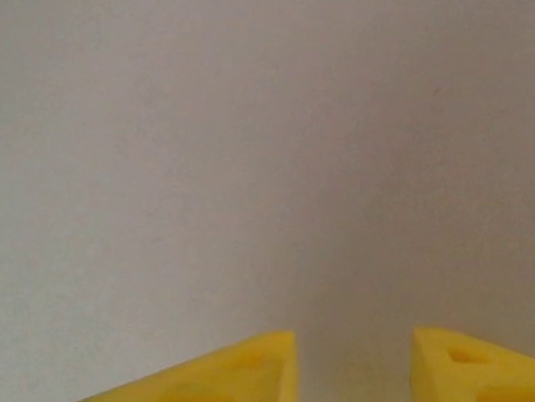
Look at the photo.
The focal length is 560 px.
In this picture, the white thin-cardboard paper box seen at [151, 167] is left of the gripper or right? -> left
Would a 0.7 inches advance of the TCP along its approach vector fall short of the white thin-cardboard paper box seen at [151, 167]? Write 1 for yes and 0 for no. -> 1
